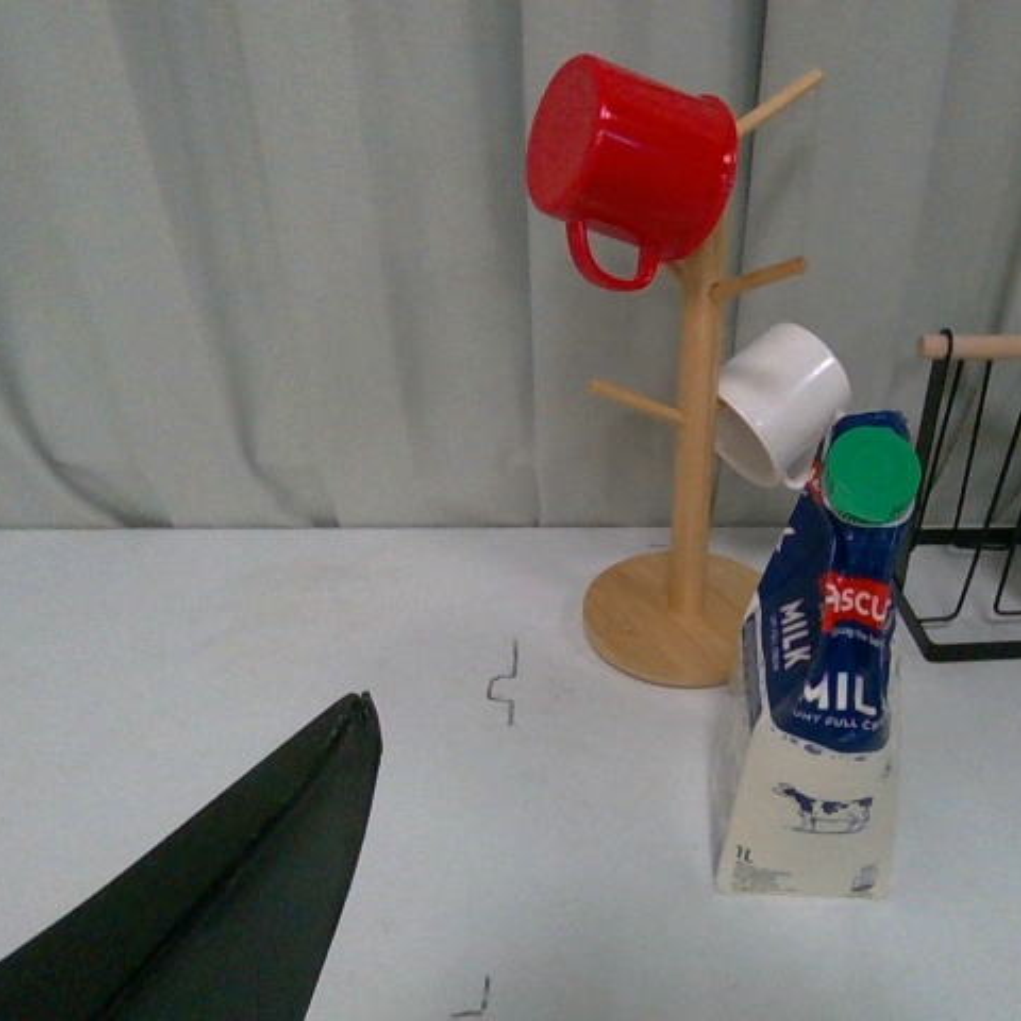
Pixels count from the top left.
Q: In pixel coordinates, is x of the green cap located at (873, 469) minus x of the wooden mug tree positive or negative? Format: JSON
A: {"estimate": "positive"}
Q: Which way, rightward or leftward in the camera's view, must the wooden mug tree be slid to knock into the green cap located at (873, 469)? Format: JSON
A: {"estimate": "rightward"}
